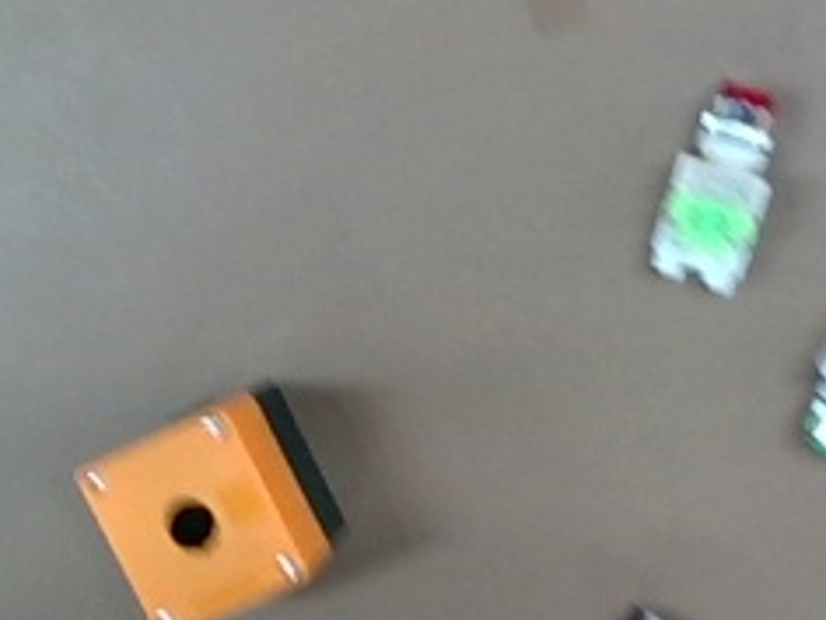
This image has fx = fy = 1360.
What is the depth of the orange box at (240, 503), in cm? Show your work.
Physical span: about 9.0 cm
Edges: (119, 562), (318, 466)
Span in pixels = sqrt((318 - 119)^2 + (562 - 466)^2) = 221 px
Distance from the camera = focal length * physical span / span in pixels = 1360 * 9.0 / 221 = 55.4 cm
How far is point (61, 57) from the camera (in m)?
0.59
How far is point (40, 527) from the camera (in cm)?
62.2
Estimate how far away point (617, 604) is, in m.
0.61
